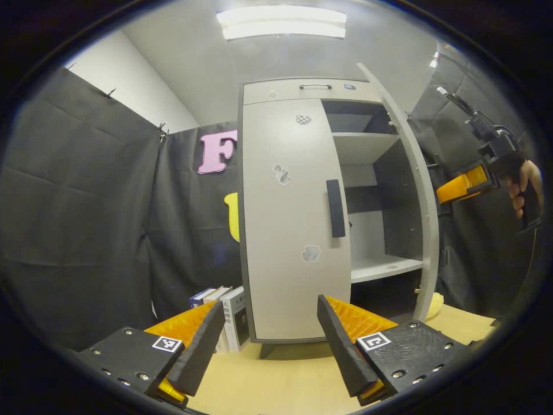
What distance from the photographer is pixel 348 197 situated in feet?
2.546

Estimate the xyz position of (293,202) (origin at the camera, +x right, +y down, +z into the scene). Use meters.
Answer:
(0.045, -0.015, 0.481)

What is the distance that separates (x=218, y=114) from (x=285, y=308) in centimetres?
301.3

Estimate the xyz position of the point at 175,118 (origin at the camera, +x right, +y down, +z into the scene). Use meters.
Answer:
(-1.297, -1.331, 1.878)

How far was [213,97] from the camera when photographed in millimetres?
2117

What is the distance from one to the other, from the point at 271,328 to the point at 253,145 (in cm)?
62.6

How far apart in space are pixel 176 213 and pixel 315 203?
0.924m

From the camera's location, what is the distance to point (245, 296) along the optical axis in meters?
0.455

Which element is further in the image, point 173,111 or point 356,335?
point 173,111

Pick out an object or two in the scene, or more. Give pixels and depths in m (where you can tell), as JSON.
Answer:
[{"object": "pale grey shoe cabinet", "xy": [298, 92], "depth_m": 0.541}, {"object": "shelves", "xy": [382, 266], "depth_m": 0.544}, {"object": "black bar handle", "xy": [336, 207], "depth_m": 0.434}, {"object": "table", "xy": [258, 386]}]

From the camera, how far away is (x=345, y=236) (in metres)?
0.452

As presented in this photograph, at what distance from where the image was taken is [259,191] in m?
0.494

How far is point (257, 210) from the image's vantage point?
48.7cm

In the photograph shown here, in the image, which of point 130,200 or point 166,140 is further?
point 166,140

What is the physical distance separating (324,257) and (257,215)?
0.218 meters

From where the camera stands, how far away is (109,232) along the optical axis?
679mm

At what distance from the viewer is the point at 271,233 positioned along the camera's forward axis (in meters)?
0.475

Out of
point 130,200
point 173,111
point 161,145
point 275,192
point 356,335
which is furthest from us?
point 173,111
